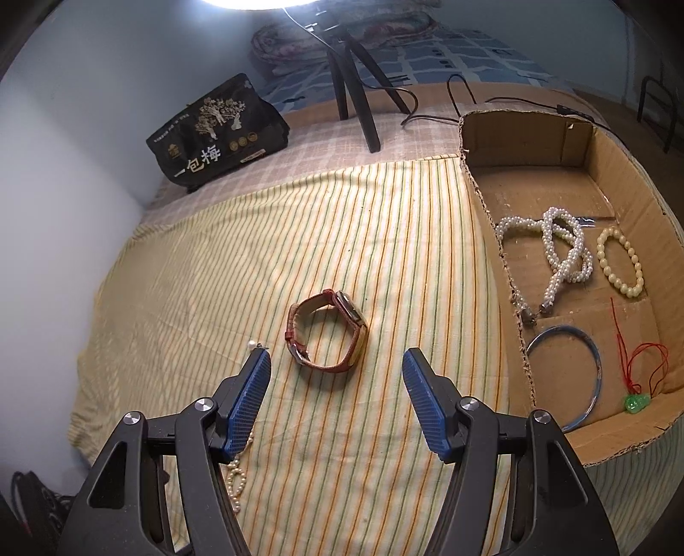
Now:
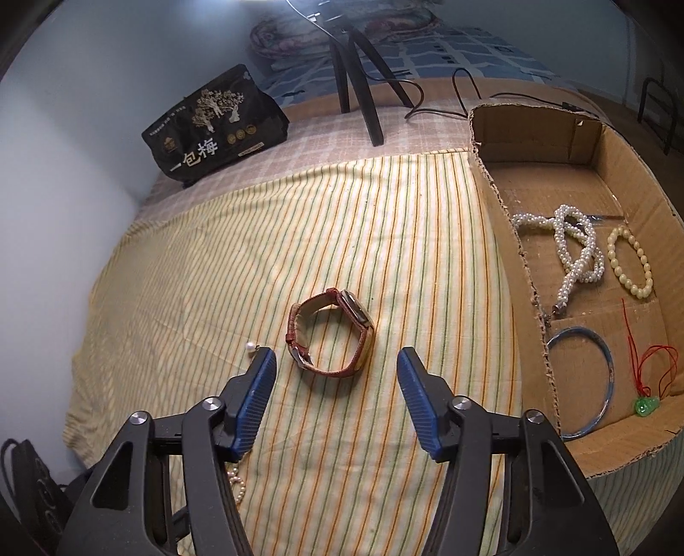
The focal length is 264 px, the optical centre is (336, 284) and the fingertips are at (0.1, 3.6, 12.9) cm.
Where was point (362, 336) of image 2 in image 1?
[355, 333]
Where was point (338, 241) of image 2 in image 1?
[335, 244]
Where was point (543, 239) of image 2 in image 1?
[532, 241]
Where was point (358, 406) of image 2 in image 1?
[351, 400]
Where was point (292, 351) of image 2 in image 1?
[291, 348]
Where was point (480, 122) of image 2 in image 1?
[471, 129]
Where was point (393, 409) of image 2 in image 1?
[384, 402]
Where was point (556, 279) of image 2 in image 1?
[543, 279]
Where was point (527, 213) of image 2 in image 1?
[515, 216]
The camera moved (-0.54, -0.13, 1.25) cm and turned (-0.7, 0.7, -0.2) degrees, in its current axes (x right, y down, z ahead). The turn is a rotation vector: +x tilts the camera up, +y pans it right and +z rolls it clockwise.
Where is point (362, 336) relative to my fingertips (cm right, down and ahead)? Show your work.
In image 1: (355, 333)
Lens distortion: small
Without the rotation = (355, 333) rotated by (0.7, -0.7, 0.2) degrees = (352, 330)
Parallax in x = 352 - 362 = -10 px
Pixels from centre = 352 - 336 = 16 px
Depth = (focal length * move right - pixels from centre * move ahead) / parallax = (264 * (-0.54) - 16 * 1.25) / (-10) = (-142.56 - 20) / (-10) = -162.56 / (-10) = 16.3 cm
Right of the camera = (x - centre x) * depth / focal length = (362 - 336) * 16.3 / 264 = 1.6 cm
Down from the camera = (y - centre y) * depth / focal length = (336 - 284) * 16.3 / 264 = 3.2 cm
From the fingertips = (right, down, depth) - fingertips = (1.6, 3.2, 16.3) - (0.1, 3.6, 12.9) = (1.5, -0.4, 3.4) cm
Between the fingers? no
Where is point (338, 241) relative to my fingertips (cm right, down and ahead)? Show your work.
In image 1: (335, 244)
Lens distortion: small
Without the rotation = (335, 244) rotated by (0.7, -0.7, 0.2) degrees = (332, 241)
Parallax in x = 332 - 338 = -6 px, too small to triangulate
Depth by eye: about 22.2 cm
Right of the camera = (x - centre x) * depth / focal length = (338 - 336) * 22.2 / 264 = 0.2 cm
Down from the camera = (y - centre y) * depth / focal length = (241 - 284) * 22.2 / 264 = -3.6 cm
From the fingertips = (right, down, depth) - fingertips = (0.2, -3.6, 22.2) - (0.1, 3.6, 12.9) = (0.1, -7.2, 9.3) cm
Between the fingers? no
